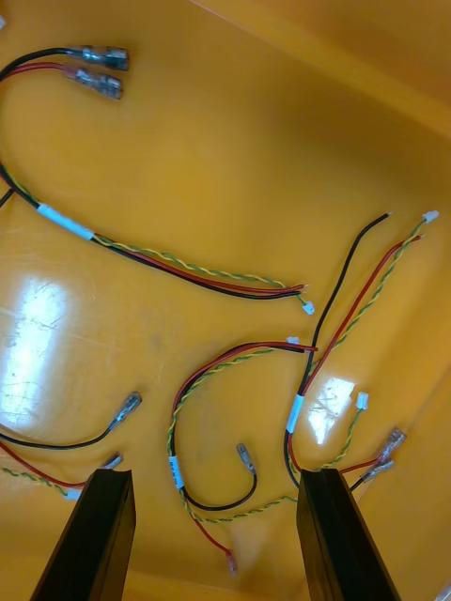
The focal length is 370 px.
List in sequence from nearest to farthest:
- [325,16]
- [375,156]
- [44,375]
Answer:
[325,16]
[375,156]
[44,375]

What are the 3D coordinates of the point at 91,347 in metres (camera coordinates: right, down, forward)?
(-0.061, 0.023, 0.180)

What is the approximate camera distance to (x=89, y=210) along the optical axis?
15.9cm

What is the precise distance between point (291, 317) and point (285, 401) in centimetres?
4.9

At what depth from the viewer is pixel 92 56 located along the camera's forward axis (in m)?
0.136

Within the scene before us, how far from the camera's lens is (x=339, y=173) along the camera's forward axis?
0.163 metres

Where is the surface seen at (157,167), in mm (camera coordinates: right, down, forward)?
(-25, -56, 155)

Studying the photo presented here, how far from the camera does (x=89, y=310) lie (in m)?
0.174

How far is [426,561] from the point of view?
0.183 meters

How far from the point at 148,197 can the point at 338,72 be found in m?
0.093

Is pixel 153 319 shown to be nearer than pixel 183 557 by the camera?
Yes

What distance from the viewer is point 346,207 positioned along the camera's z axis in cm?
16.8

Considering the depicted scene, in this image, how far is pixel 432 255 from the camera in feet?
0.591

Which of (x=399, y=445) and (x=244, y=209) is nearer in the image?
(x=244, y=209)

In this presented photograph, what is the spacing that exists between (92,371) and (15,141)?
0.108 metres

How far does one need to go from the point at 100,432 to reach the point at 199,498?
0.241 feet

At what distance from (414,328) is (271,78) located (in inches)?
5.48

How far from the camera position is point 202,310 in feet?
0.587

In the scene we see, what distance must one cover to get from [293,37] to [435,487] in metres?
0.223

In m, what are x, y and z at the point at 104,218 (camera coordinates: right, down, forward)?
(-0.049, -0.036, 0.161)

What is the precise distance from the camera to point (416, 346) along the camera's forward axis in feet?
0.644

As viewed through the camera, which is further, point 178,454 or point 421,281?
point 178,454

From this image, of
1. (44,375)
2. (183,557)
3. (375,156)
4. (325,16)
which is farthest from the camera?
(183,557)
